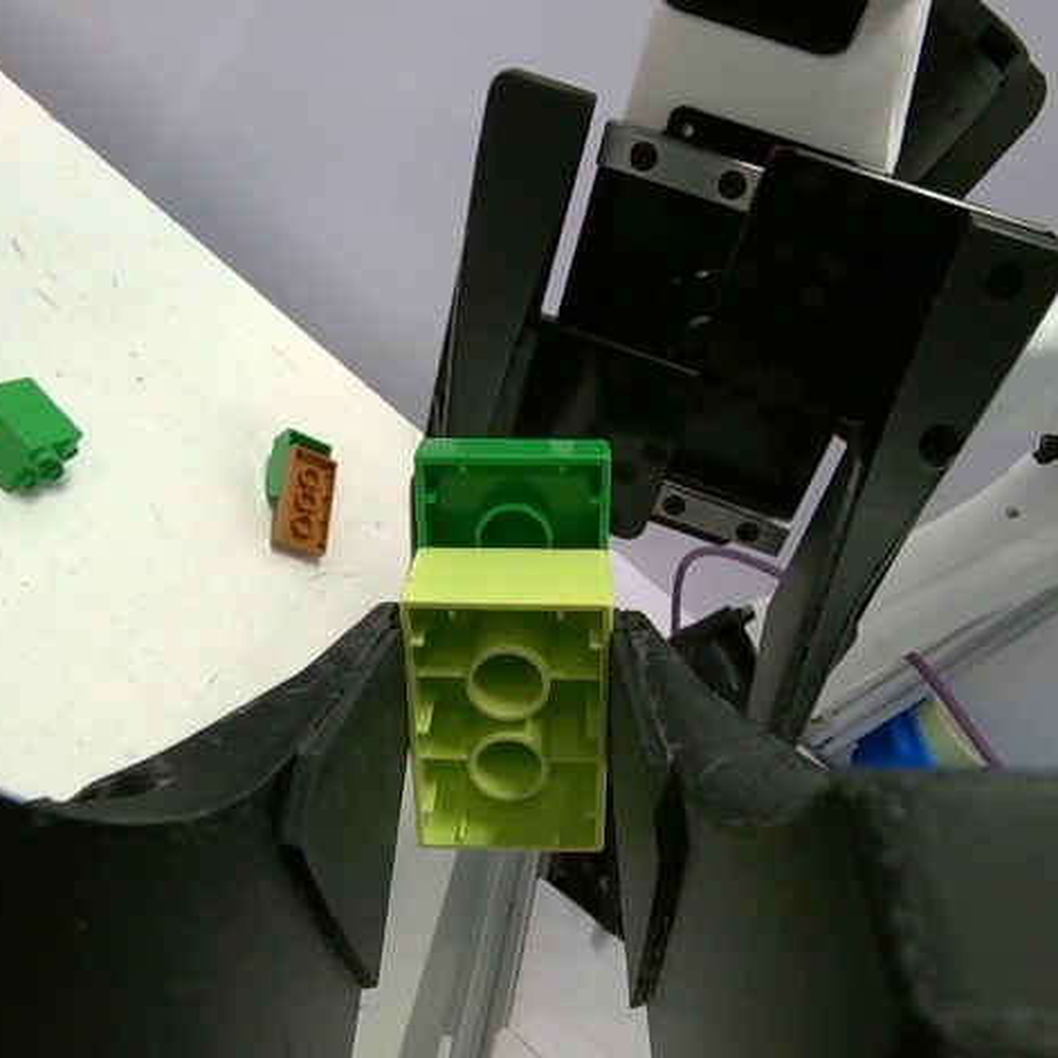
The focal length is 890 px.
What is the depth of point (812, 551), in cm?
18.8
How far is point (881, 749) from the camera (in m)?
0.85
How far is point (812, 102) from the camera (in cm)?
18.5
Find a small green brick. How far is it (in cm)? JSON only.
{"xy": [506, 627], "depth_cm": 13.6}
